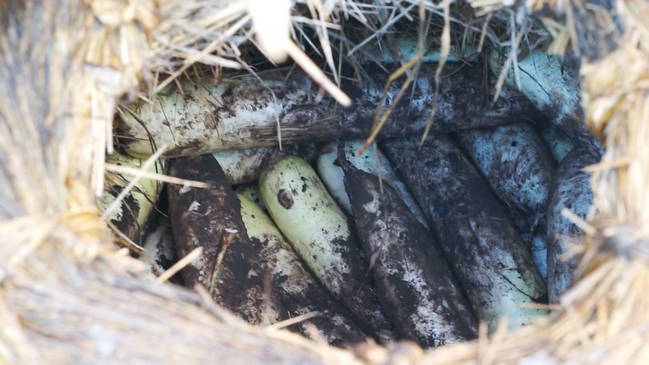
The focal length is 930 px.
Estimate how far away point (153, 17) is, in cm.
53.3
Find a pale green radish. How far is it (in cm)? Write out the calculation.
Location: (322, 238)
Opposite edges: (274, 163), (388, 341)
Span in the image = √((388 - 274)² + (341 - 163)²) = 211 px
Actual span ≈ 17.7 cm
Distance = focal length · actual span / span in the image = 930 · 17.7 / 211 = 78.0 cm
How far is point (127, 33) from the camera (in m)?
0.527
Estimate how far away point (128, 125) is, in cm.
74.8
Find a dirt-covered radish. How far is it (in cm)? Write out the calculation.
Location: (304, 112)
Opposite edges: (119, 122), (521, 96)
Span in the image = √((521 - 119)² + (122 - 96)²) = 403 px
Actual span ≈ 33.6 cm
Distance = focal length · actual span / span in the image = 930 · 33.6 / 403 = 77.5 cm
